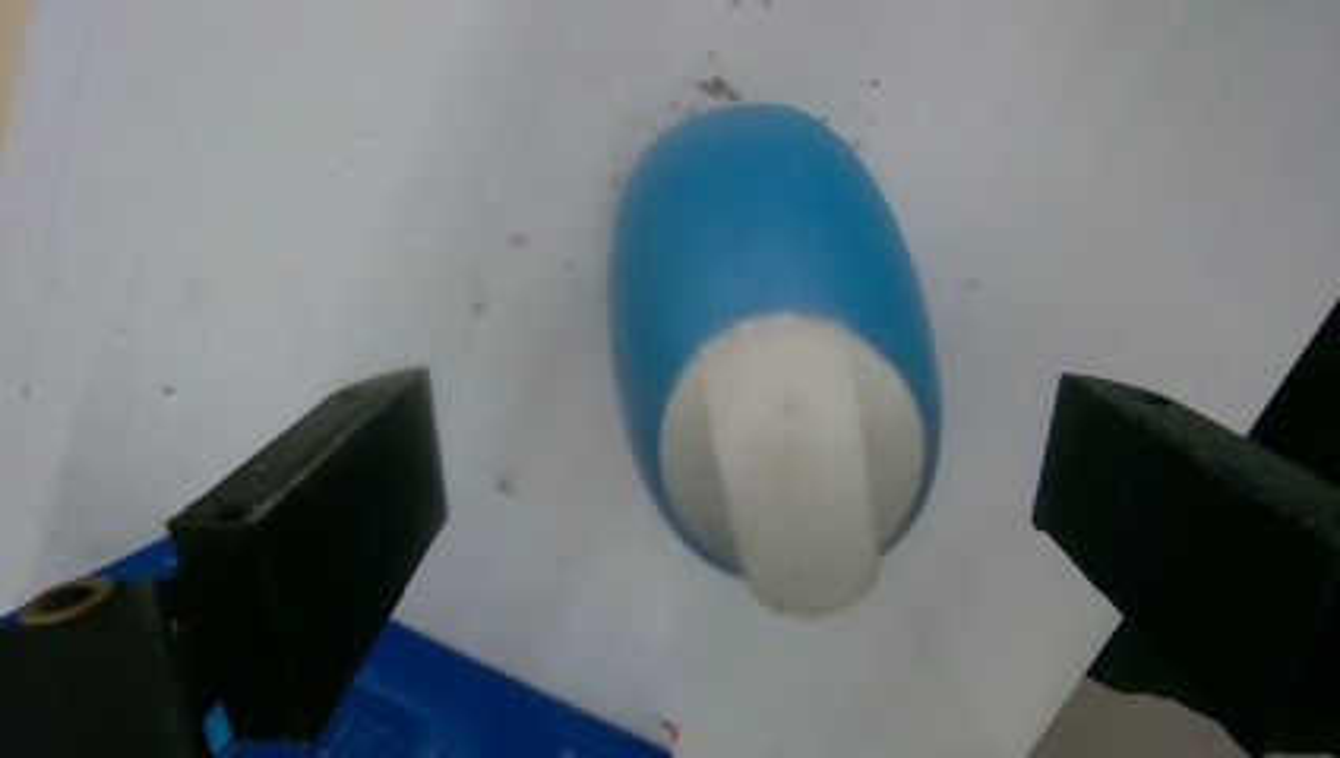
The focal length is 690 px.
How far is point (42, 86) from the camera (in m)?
0.278
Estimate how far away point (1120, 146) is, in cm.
24.4
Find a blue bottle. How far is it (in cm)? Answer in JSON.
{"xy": [779, 386], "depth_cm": 7.9}
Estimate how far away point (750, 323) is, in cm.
8.6
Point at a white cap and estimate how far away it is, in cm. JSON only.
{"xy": [794, 431], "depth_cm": 7.7}
